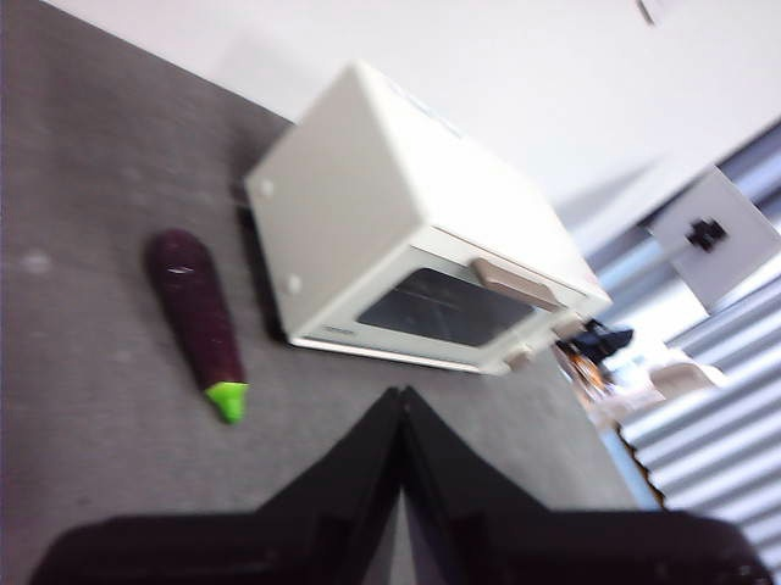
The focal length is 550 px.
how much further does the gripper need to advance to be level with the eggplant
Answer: 28.5 cm along the approach axis.
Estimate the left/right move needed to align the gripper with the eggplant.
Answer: Looks like 15.5 cm to the left.
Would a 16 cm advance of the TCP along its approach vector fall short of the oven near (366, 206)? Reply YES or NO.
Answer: YES
